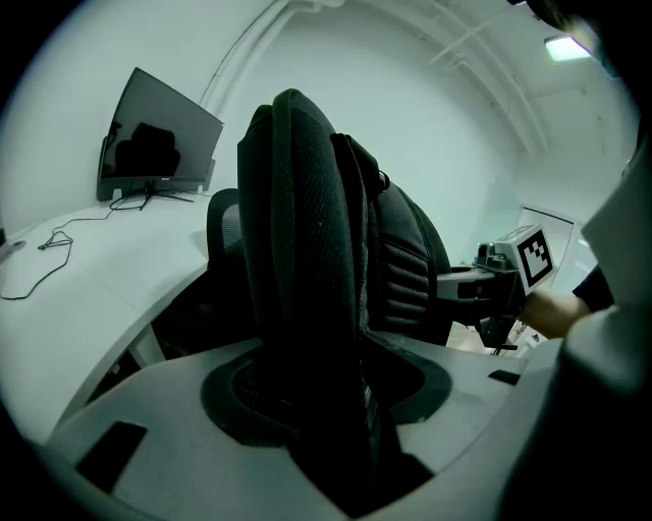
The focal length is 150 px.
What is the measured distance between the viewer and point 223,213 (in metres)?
0.345

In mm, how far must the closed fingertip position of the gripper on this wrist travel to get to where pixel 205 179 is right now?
1198

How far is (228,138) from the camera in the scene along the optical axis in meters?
0.940

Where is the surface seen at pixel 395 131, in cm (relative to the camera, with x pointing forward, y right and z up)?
(119.3, 68.0, 128.3)

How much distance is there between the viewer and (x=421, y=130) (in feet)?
3.944

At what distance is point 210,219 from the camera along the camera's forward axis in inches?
12.63

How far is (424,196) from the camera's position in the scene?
1492 millimetres

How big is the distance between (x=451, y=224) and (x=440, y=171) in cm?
70.7

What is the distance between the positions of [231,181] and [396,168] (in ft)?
5.128

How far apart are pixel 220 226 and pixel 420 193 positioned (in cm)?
183.9

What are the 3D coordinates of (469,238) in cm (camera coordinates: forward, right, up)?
(179.3, 209.7, 32.1)

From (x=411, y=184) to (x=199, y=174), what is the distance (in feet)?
6.037

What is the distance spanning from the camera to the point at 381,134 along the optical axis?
1.194m

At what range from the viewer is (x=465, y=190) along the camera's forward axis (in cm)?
152.3

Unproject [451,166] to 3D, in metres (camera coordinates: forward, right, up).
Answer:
(1.379, 1.496, 1.134)

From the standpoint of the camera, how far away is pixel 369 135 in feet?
3.894

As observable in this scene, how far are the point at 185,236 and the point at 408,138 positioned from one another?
1928mm

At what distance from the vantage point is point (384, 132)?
1188mm

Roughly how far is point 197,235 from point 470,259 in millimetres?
3092
